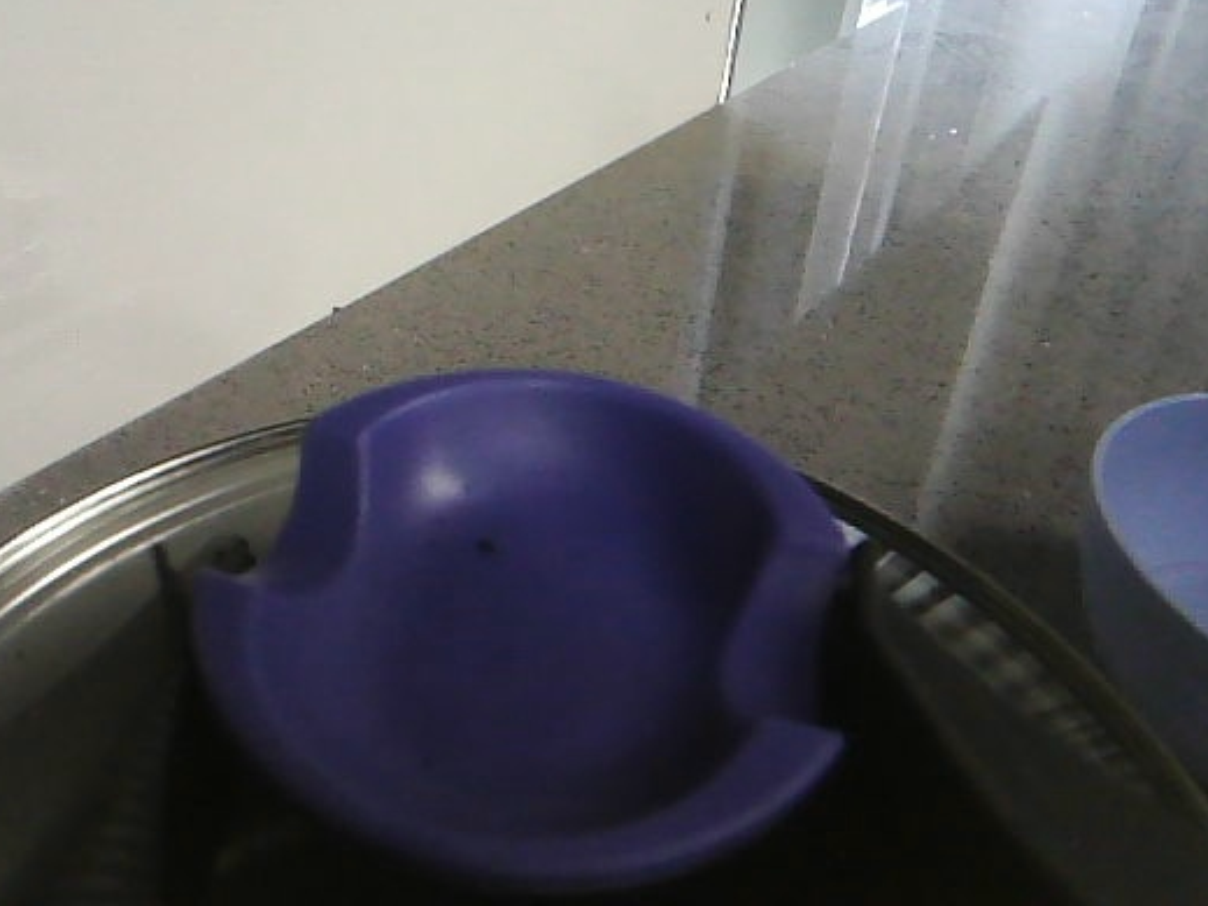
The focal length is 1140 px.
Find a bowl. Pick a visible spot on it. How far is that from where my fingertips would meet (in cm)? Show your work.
Where the fingertips would meet: at (525, 627), depth ≈ 11.6 cm
Bowl: at (515, 648), depth ≈ 10.3 cm
Ahead = object depth - fingertip depth = 10.3 - 11.6 = -1.3 cm
Right of the fingertips ≈ -0.1 cm
Down from the fingertips ≈ -0.2 cm
Distance = sqrt(ahead^2 + right^2 + down^2) = sqrt((-1.3)^2 + (-0.1)^2 + (-0.2)^2) = 1.3 cm
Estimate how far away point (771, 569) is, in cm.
10.3
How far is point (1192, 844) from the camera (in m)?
0.068
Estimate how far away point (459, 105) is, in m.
0.516
